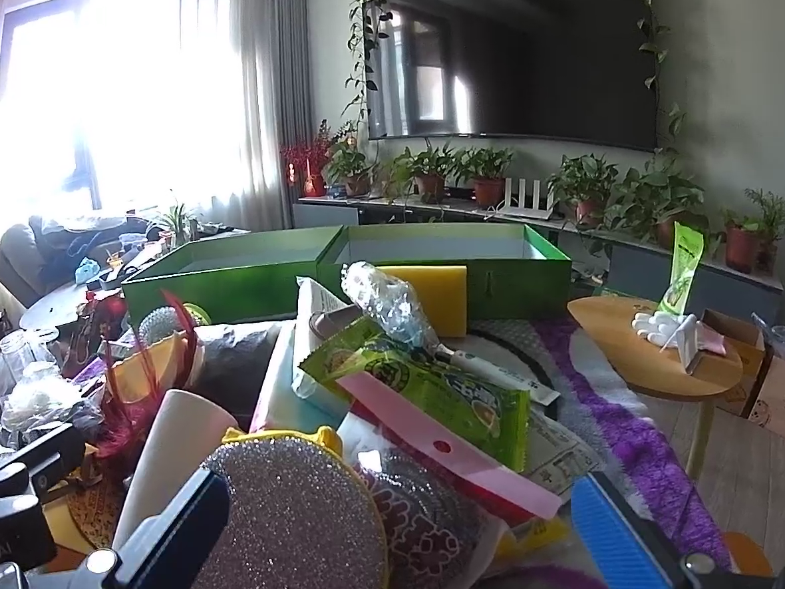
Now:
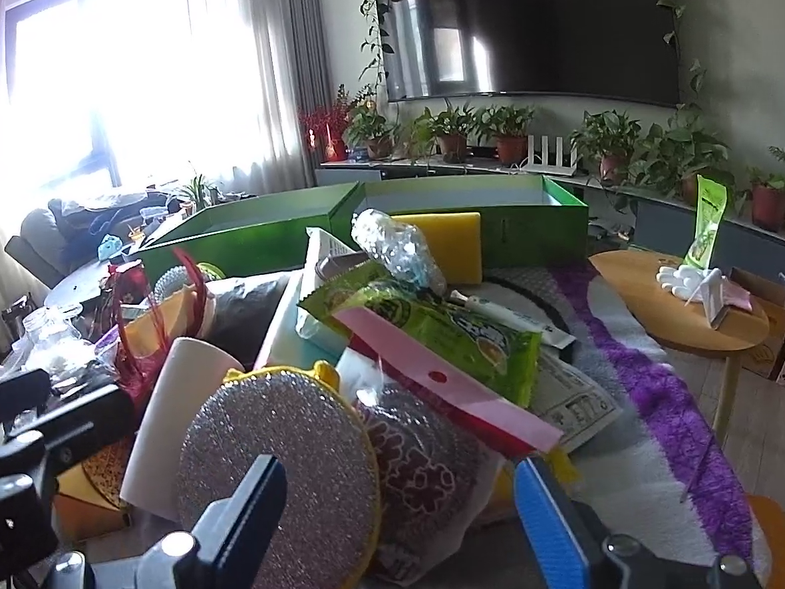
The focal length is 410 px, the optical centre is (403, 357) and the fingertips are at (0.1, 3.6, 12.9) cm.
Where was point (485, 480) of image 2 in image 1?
[486, 543]
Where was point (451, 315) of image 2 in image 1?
[446, 377]
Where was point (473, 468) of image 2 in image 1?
[474, 532]
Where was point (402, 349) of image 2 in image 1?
[404, 416]
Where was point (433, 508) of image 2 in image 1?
[438, 571]
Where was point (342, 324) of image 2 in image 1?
[343, 389]
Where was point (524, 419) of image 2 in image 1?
[524, 487]
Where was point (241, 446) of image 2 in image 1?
[244, 509]
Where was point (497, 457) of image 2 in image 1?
[498, 522]
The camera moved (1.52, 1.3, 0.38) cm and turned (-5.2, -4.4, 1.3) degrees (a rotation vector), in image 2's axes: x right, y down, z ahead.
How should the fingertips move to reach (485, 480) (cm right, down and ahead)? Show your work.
Same point in image 1: (486, 543)
Lens distortion: too large to triangulate
Depth by eye ≈ 14.9 cm
Right of the camera ≈ 3.1 cm
Down from the camera ≈ 4.7 cm
Offset = (right, down, depth) - fingertips = (3.1, 4.7, 14.9) - (0.1, 3.6, 12.9) = (3.0, 1.1, 2.0) cm
Between the fingers? no
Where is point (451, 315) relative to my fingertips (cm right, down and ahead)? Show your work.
Same point in image 1: (446, 377)
Lens distortion: small
Without the rotation = (446, 377) rotated by (5.2, 4.4, -1.3) degrees = (478, 338)
Disparity in x = 478 - 451 = 27 px
Pixels from centre = 478 - 403 = 75 px
Depth = (focal length · move right - pixels from centre · move ahead) / disparity = (410 · 1.52 - 75 · 0.38) / 27 = (623.2 - 28.5) / 27 = 594.7 / 27 = 22.0 cm
Right of the camera = (x - centre x) · depth / focal length = (451 - 403) · 22.0 / 410 = 2.6 cm
Down from the camera = (y - centre y) · depth / focal length = (315 - 357) · 22.0 / 410 = -2.3 cm
Offset = (right, down, depth) - fingertips = (2.6, -2.3, 22.0) - (0.1, 3.6, 12.9) = (2.5, -5.9, 9.1) cm
Between the fingers? no
